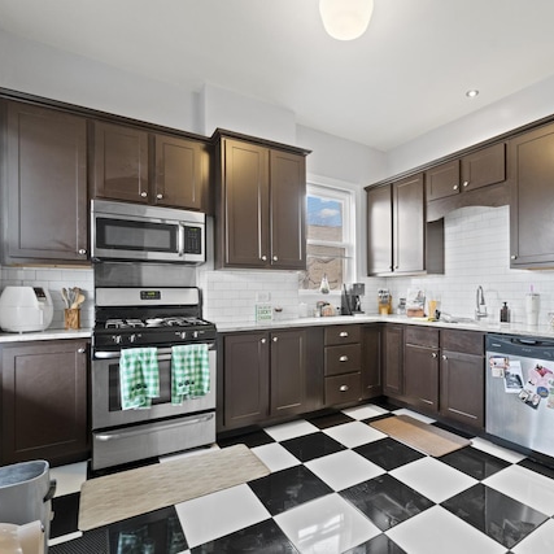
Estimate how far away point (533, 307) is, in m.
3.226
